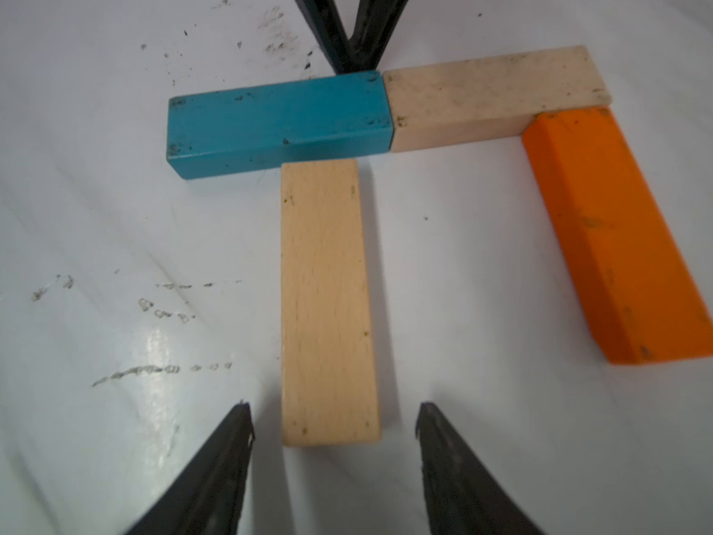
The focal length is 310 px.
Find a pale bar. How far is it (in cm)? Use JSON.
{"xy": [491, 101], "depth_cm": 12.3}
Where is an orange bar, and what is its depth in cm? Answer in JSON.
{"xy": [615, 234], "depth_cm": 10.6}
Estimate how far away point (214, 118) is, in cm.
12.3
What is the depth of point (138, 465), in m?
0.098
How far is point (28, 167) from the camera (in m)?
0.133
